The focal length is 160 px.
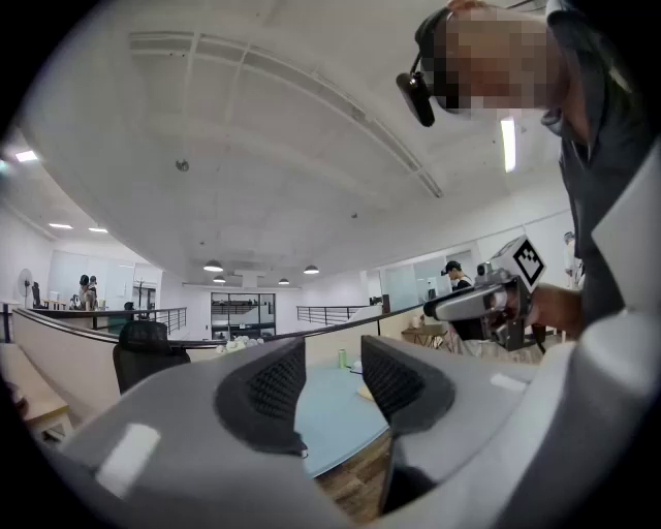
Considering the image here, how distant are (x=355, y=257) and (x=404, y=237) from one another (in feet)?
5.563

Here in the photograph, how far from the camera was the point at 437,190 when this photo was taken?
2.980 m

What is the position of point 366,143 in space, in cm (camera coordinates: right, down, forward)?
(56.0, -191.1, 214.6)

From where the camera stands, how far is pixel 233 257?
5507 mm

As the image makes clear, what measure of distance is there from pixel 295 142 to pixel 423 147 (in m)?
2.055

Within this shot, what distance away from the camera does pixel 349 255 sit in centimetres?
515.6

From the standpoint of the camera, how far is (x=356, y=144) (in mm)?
2166

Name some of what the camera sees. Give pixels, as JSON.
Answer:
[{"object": "tan book", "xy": [367, 391]}, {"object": "table", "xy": [332, 424]}]

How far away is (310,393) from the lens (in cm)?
69.8

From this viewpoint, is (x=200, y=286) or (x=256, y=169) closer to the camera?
(x=256, y=169)

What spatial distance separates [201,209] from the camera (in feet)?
9.451

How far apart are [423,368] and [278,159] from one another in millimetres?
2993

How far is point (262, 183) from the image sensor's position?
107.14 inches

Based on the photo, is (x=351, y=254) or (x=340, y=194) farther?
(x=351, y=254)

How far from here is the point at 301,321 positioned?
6.307 m

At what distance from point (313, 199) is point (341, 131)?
1682mm

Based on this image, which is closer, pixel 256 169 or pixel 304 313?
pixel 256 169

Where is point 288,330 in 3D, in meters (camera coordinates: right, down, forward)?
(-1.799, 2.935, 6.000)
